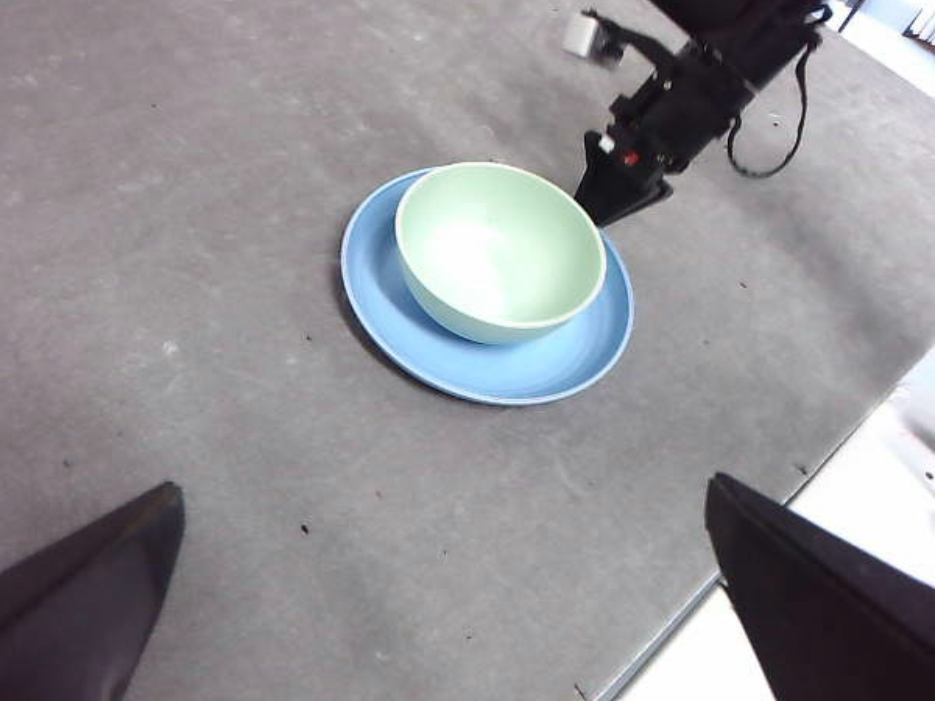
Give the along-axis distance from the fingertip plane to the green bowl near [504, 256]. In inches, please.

Around 16 inches to go.

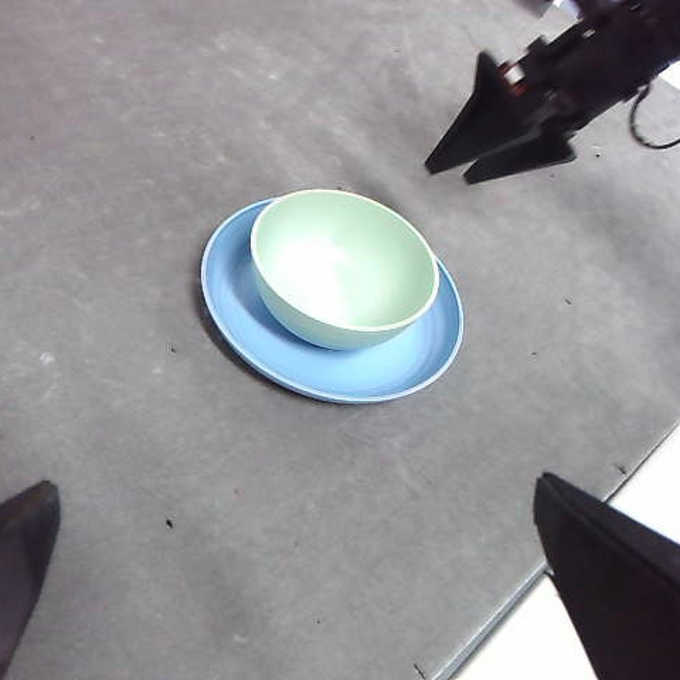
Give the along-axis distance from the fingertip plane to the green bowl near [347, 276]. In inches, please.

Around 16 inches to go.

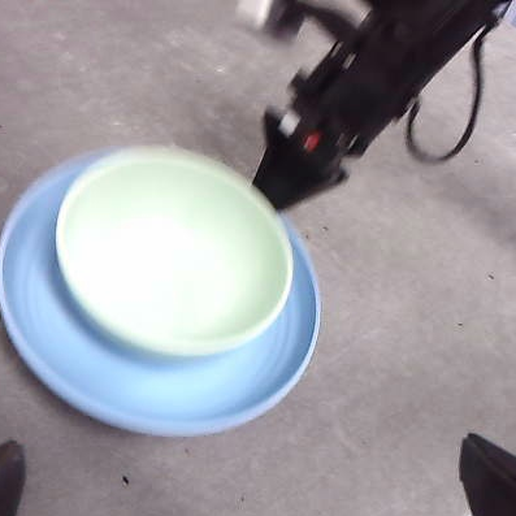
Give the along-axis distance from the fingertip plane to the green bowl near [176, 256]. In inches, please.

Around 12 inches to go.

